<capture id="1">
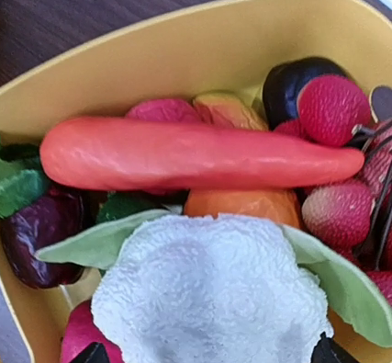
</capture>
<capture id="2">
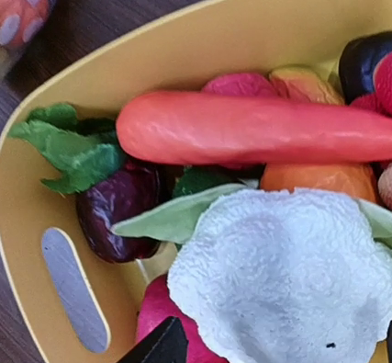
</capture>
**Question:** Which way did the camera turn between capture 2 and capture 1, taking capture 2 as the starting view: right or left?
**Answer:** right

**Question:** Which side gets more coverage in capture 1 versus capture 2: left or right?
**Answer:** right

